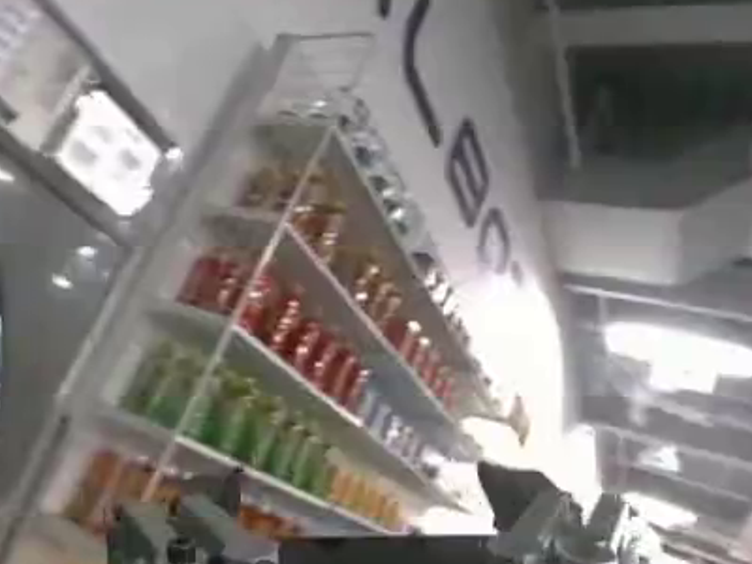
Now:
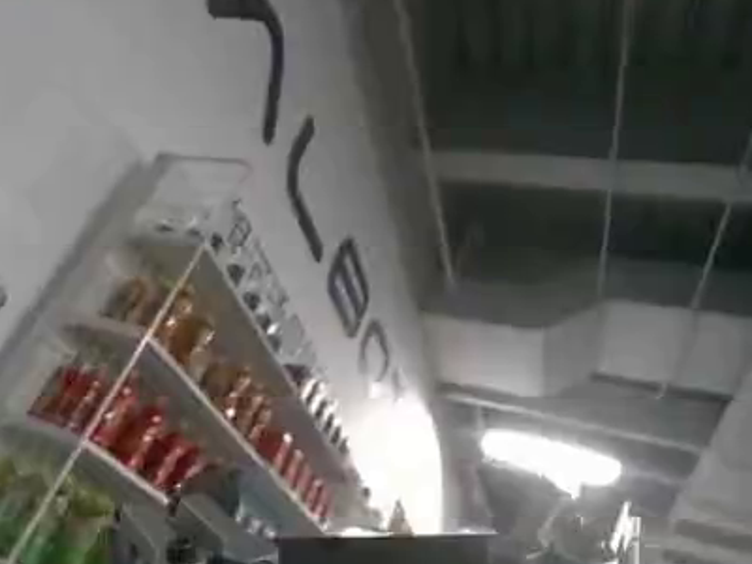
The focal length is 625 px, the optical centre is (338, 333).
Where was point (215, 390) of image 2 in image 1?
[344, 276]
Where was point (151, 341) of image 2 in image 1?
[287, 226]
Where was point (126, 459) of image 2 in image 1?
[269, 343]
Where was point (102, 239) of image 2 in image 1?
[232, 127]
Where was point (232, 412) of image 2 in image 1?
[363, 297]
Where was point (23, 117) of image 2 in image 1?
[151, 5]
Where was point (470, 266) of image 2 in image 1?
[600, 144]
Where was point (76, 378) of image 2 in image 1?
[216, 267]
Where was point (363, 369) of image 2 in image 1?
[483, 259]
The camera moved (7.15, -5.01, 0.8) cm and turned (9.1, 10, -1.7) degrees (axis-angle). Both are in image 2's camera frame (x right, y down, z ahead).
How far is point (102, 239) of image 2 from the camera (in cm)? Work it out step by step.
In image 1: (232, 127)
Lens distortion: small
Corrected for the turn = (232, 127) rotated by (-9.1, -10, 1.7) degrees = (127, 221)
Parallax in x = 127 - 102 = 25 px
Pixels from centre = 127 - 338 = -211 px
Depth = (focal length × move right - pixels from centre × move ahead) / parallax = (625 × 7.15 - (-211) × 0.8) / 25 = (4468.75 - (-168.8)) / 25 = 4637.55 / 25 = 185.5 cm
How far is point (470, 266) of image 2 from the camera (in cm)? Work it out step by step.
In image 1: (600, 144)
Lens distortion: small
Corrected for the turn = (600, 144) rotated by (-9.1, -10, 1.7) degrees = (477, 261)
Parallax in x = 477 - 470 = 7 px, too small to triangulate
Depth ≈ 556.2 cm
